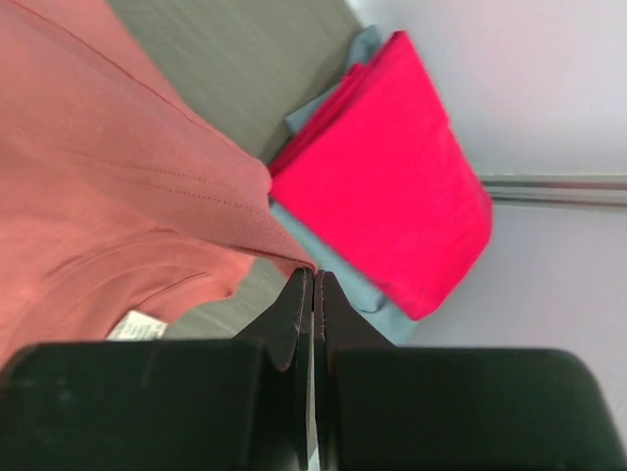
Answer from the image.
- estimated 3D distance, point <415, 310> to point <589, 344>: 16.9 cm.
- farther item, point <117, 337> vs point <415, 310>: Point <415, 310>.
- farther from camera (point <438, 167> vs point <526, 190>): Point <526, 190>.
